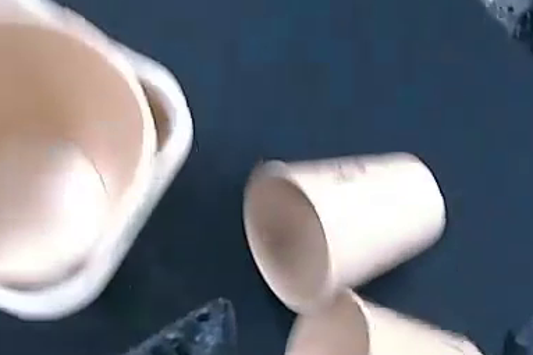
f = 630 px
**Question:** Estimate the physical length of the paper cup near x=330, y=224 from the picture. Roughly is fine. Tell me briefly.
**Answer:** About 11 centimeters, I think.

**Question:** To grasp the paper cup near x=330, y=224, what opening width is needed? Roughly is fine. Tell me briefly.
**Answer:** About 7 centimeters across.

